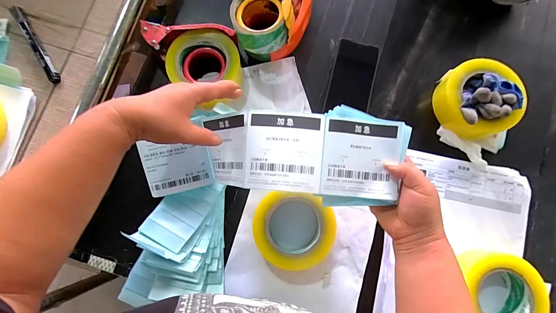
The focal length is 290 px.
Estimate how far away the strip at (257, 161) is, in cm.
39.3
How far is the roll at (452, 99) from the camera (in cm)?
46.9
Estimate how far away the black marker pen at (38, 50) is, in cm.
45.0
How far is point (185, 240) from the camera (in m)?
0.40
